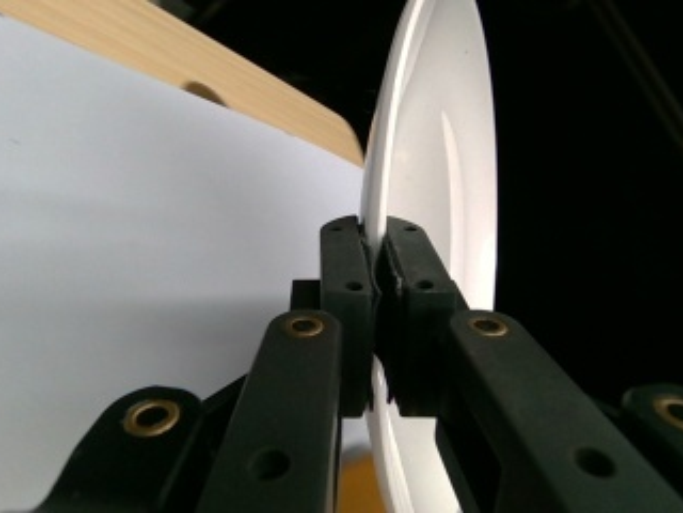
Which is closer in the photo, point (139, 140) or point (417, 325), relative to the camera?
point (417, 325)

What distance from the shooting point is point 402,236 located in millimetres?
106

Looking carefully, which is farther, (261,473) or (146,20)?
(146,20)

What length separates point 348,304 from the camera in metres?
0.09

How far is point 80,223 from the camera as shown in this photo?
0.626 ft

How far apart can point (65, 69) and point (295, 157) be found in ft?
0.57

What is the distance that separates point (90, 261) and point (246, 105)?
22.0 cm

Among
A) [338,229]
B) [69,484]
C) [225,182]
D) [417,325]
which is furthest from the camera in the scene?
[225,182]

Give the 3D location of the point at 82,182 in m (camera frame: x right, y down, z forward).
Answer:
(-0.112, -0.032, 0.198)

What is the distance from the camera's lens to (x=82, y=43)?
24.9 centimetres

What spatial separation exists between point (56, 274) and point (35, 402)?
0.05m

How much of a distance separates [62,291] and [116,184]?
5.9cm

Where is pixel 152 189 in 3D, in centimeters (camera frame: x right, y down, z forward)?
(-9.3, -3.3, 22.7)

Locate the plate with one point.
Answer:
(434, 161)

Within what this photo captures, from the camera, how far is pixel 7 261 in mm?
163

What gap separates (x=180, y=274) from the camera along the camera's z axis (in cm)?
22.2

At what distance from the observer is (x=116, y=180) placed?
212mm

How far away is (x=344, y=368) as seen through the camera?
3.40 inches
